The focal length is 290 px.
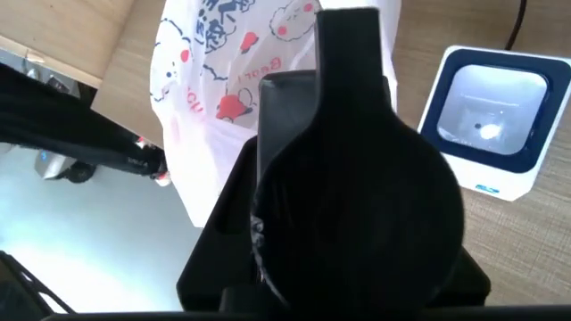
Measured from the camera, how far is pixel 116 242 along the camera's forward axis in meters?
1.37

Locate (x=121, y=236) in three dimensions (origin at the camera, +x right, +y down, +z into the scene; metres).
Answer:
(-0.774, 0.363, 1.369)

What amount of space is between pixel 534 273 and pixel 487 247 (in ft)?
0.12

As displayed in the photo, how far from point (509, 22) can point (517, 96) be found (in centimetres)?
12.4

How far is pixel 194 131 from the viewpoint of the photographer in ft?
0.96

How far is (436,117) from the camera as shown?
25.3cm

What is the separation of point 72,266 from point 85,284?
0.484 feet

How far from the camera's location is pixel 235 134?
0.33 m

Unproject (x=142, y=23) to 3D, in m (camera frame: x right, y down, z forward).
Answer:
(-0.287, -0.275, 0.579)

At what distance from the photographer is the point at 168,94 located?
266 millimetres

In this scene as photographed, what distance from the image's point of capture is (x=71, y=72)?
1.868 ft

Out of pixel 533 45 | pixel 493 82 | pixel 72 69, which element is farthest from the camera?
pixel 72 69

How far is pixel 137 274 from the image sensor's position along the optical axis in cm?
126.8

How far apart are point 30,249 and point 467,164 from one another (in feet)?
7.16

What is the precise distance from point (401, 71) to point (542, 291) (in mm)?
245

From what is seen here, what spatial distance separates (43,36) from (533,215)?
74.7cm

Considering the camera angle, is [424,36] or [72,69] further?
[72,69]

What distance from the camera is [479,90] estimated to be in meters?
0.24

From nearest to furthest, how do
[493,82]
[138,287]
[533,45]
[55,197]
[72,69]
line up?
[493,82] → [533,45] → [72,69] → [138,287] → [55,197]

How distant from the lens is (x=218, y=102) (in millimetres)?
381

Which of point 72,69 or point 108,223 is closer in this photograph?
point 72,69

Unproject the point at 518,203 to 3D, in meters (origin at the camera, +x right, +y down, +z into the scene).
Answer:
(0.213, 0.040, 0.263)
